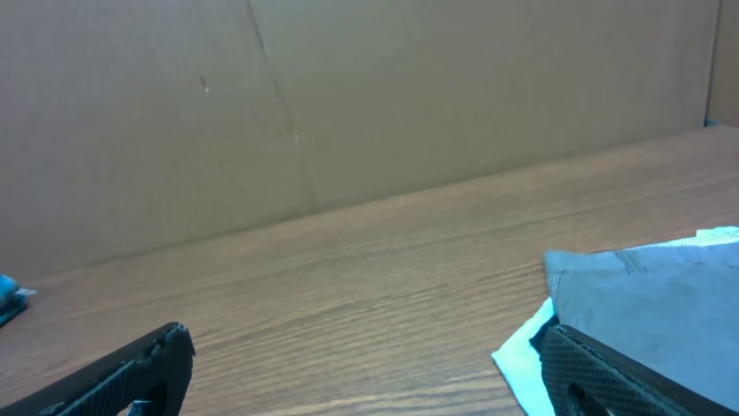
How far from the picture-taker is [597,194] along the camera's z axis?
1.593 ft

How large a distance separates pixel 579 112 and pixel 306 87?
43.4cm

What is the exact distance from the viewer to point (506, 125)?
1.978ft

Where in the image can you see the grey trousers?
(658, 290)

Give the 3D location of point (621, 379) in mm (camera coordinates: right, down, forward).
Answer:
(46, 31, 67)

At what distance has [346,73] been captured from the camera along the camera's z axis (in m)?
0.56

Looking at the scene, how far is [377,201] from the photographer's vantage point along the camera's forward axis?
630 millimetres

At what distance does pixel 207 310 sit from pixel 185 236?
0.816ft

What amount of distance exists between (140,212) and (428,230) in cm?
48.9

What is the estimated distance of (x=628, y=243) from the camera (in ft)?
1.27

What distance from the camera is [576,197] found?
49.5 centimetres

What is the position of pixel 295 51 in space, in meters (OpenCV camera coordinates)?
(-0.102, -0.223, 0.538)

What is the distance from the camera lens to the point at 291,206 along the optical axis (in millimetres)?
649

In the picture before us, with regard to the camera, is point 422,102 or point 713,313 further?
point 422,102

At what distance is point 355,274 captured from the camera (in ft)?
1.49

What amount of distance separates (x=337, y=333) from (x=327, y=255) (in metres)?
0.15

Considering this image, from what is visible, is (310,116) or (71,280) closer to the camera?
(310,116)

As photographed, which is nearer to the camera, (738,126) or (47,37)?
(47,37)
